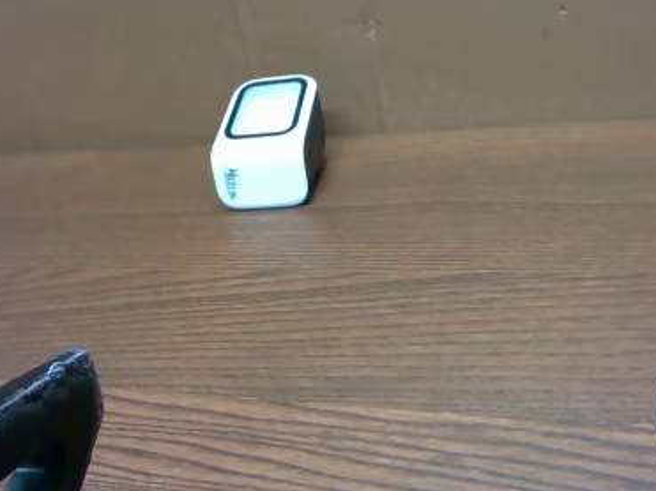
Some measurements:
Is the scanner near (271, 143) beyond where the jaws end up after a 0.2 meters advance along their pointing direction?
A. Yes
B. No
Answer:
A
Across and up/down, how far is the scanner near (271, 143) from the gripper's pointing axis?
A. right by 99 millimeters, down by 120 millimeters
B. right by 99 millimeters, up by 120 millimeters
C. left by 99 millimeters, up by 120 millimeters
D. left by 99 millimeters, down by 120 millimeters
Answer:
D
